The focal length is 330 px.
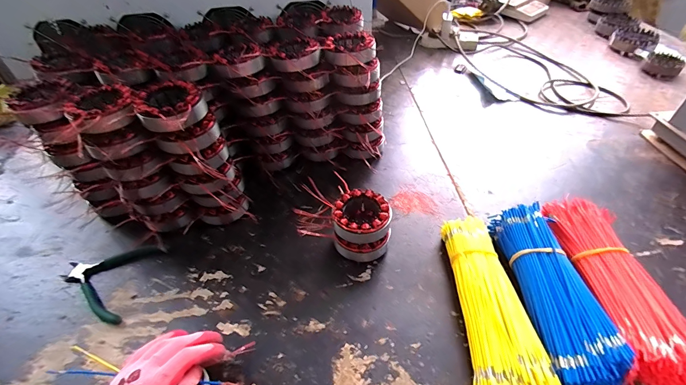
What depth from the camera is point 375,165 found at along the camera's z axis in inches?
26.36

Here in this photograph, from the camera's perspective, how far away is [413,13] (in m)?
0.979

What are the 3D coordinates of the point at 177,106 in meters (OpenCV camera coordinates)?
(-0.215, -0.111, 0.430)

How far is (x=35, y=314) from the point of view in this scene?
1.541ft

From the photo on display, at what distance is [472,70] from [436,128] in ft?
1.023

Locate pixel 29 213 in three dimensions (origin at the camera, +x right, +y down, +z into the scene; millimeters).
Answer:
(-572, 38, 605)

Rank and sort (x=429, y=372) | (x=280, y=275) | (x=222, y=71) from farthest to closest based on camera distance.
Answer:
(x=222, y=71) → (x=280, y=275) → (x=429, y=372)

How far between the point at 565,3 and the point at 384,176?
3.947 ft

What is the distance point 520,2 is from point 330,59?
1.012 meters

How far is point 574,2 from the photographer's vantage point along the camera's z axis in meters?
1.248

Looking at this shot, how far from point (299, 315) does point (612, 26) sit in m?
1.313

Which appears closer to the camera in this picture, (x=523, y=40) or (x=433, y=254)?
(x=433, y=254)

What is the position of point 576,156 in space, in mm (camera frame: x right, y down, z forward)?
(474, -73, 673)

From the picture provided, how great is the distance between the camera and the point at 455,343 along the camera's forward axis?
16.65 inches

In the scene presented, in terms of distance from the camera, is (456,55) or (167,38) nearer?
(167,38)

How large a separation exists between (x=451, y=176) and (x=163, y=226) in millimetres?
520

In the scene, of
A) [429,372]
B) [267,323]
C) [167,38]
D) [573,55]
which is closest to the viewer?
[429,372]

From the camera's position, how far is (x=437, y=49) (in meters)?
1.043

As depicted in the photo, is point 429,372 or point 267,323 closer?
point 429,372

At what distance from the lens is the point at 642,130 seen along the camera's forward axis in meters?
0.712

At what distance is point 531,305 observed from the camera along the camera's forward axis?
42.2 cm

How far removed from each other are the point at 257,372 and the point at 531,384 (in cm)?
30.8

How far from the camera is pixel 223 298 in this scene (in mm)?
480
